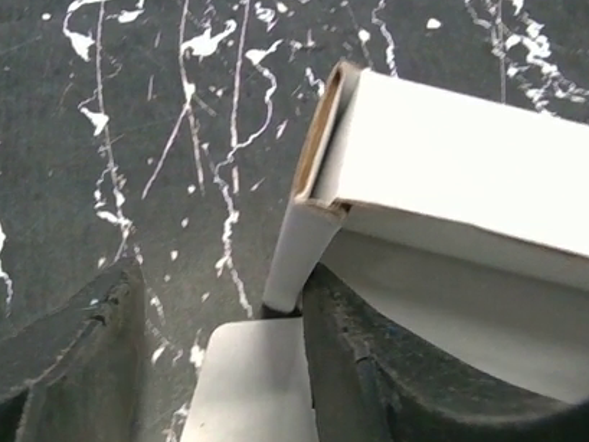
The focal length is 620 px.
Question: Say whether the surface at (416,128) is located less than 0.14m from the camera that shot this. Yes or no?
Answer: Yes

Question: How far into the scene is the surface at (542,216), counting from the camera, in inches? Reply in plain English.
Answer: From where the picture was taken, the surface at (542,216) is about 3.8in away.

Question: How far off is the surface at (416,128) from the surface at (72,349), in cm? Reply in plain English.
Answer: The distance from the surface at (72,349) to the surface at (416,128) is 6.2cm.

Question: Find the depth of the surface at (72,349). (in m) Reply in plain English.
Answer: The camera is separated from the surface at (72,349) by 0.090m.

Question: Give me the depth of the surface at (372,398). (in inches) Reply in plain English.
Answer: In camera coordinates, the surface at (372,398) has a depth of 3.2in.

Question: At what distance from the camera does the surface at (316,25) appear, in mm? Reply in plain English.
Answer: The range from the camera to the surface at (316,25) is 219mm.

